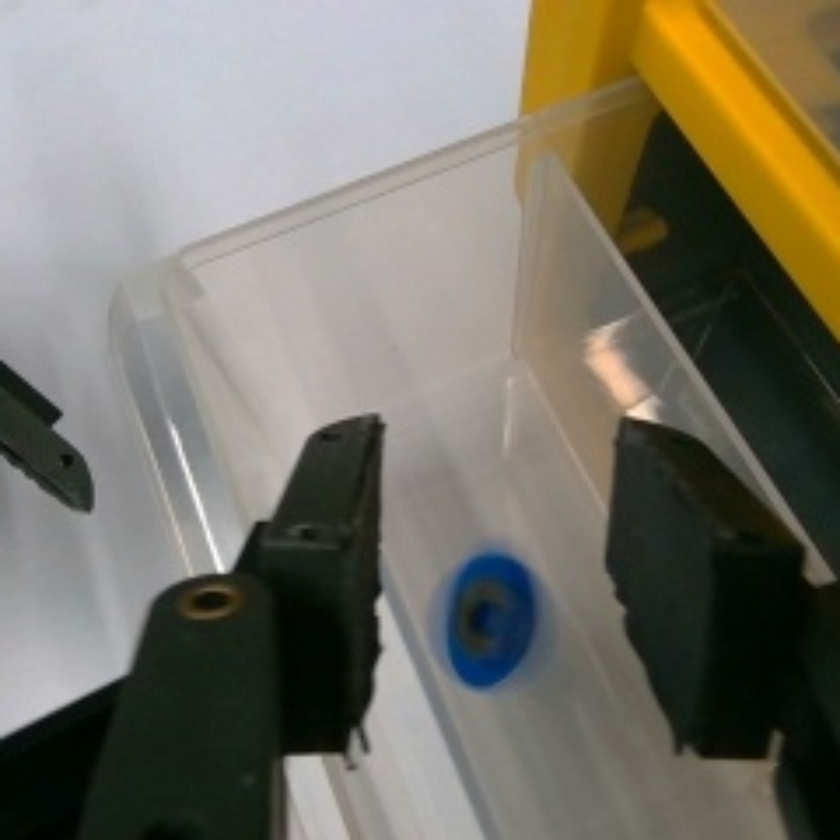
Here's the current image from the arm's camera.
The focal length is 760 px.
I'm about to grab the blue disc. How wide is it, in inches? Tell me briefly.
Answer: Somewhere near 0.8 in.
Please report the distance between the lens and the blue disc. [inches] Tell me briefly.
Answer: Estimated at 6.3 in.
